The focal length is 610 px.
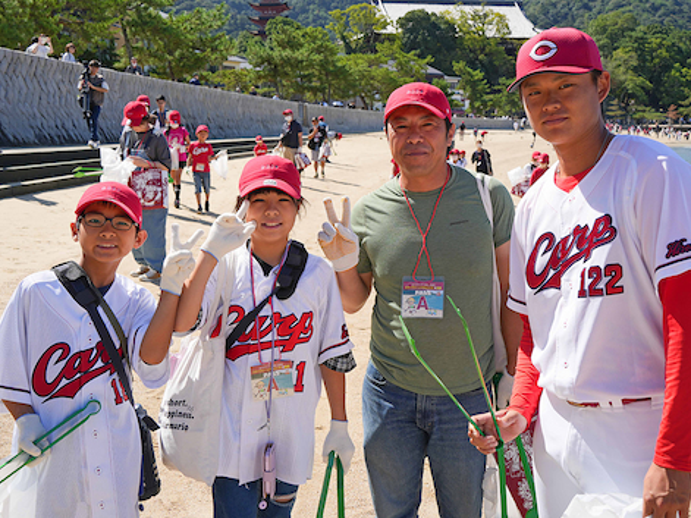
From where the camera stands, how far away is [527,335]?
6.55ft

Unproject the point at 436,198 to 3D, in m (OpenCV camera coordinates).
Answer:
(0.36, -0.24, 2.42)

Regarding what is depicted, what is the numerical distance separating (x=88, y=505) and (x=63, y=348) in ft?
1.74

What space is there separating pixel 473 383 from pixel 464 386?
0.13 feet

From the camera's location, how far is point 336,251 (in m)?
2.38

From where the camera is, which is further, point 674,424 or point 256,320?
point 256,320

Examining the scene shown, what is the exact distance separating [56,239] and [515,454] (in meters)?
8.59

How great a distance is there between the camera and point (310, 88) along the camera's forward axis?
47.9 meters

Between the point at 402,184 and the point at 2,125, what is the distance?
14.3 meters

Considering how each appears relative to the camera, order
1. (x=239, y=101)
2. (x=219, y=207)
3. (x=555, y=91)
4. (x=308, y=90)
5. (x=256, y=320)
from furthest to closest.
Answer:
1. (x=308, y=90)
2. (x=239, y=101)
3. (x=219, y=207)
4. (x=256, y=320)
5. (x=555, y=91)

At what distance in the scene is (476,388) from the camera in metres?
2.34

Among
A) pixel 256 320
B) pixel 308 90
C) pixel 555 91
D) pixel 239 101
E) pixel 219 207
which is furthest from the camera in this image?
pixel 308 90

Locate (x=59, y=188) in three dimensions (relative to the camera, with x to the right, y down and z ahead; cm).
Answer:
(-593, -146, 1258)

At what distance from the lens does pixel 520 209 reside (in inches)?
76.6

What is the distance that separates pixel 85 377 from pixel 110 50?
34.3 meters

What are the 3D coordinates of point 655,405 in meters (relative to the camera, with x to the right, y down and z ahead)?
(0.81, 0.38, 1.58)

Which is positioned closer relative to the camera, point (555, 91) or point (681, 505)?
point (681, 505)

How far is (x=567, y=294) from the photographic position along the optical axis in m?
1.68

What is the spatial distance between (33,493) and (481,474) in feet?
5.10

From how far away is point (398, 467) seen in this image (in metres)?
2.32

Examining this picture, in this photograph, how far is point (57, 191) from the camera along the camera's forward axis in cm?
1232

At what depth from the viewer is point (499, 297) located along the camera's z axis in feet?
7.95

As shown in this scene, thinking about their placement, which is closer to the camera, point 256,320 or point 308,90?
point 256,320
